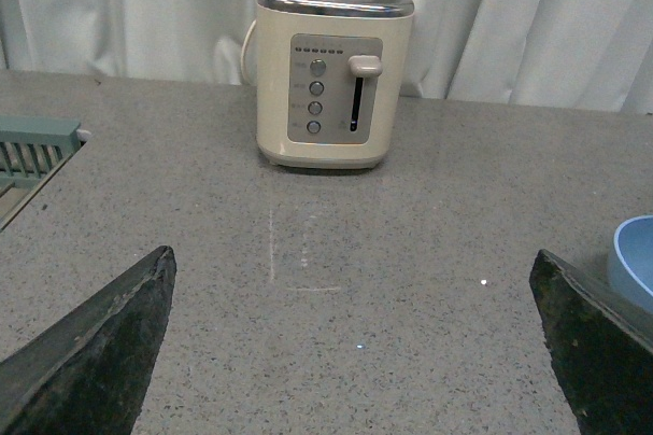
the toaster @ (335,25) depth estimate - 39.0 centimeters
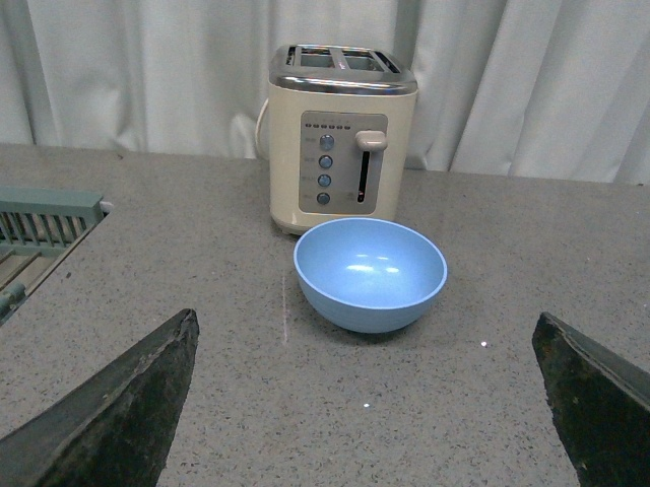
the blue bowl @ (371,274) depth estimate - 42.3 centimeters
